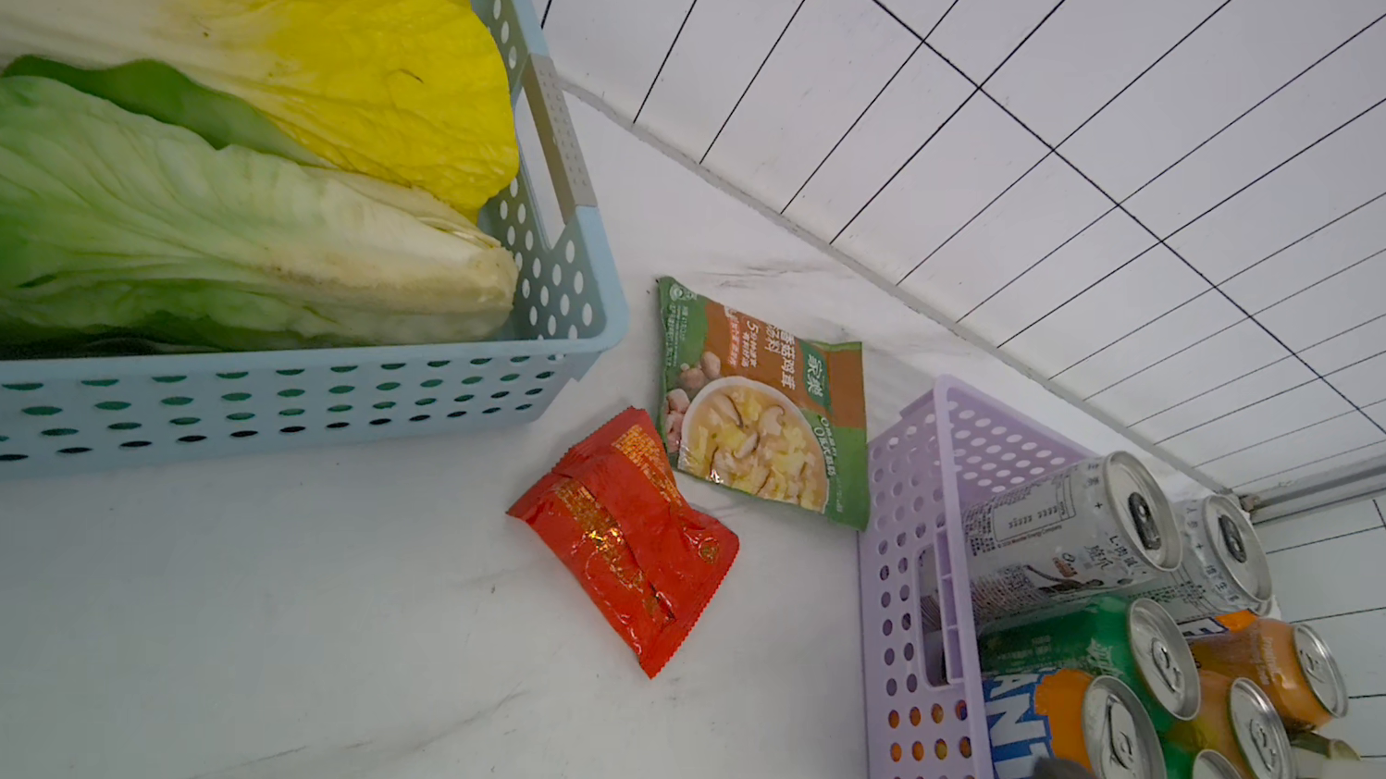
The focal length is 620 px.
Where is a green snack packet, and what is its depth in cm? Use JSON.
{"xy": [763, 393], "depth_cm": 37.9}
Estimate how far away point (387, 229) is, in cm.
21.9
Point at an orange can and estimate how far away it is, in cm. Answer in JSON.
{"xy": [1281, 655], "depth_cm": 37.4}
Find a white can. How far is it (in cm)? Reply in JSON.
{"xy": [1078, 536], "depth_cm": 27.6}
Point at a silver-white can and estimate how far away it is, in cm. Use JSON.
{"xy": [1219, 582], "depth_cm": 30.5}
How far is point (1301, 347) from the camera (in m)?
0.552
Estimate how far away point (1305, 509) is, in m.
0.694
